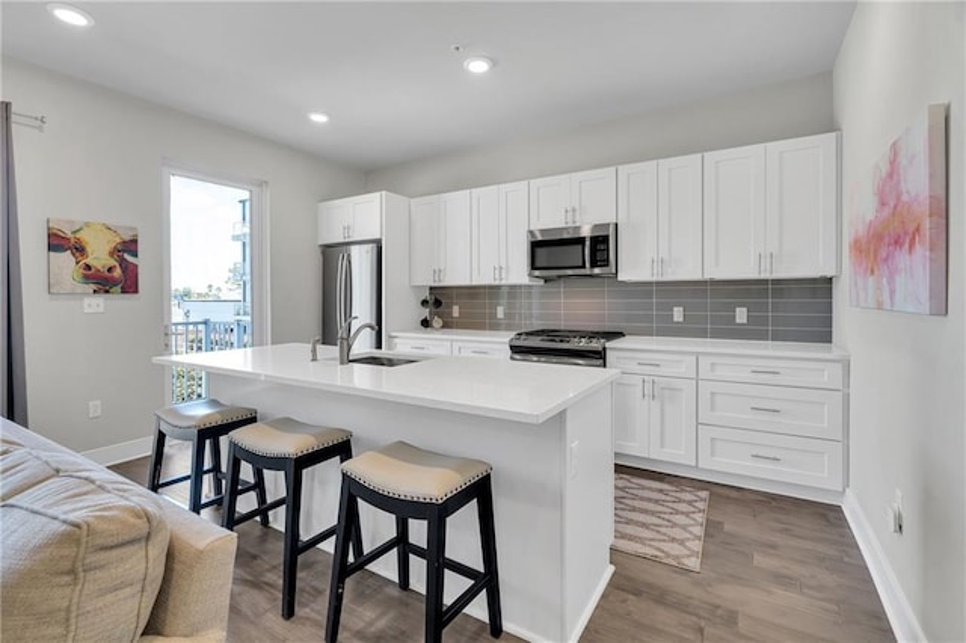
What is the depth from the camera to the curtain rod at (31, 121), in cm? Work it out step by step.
Edge pixels: (11, 118), (46, 124)
Real size parallel to the image plane ≈ 22.8 cm
Apparent size = √((46 − 11)² + (124 − 118)²) = 36 px
Focal length ≈ 480 px
Depth = focal length × real size / apparent size = 480 × 22.8 / 36 = 304.0 cm
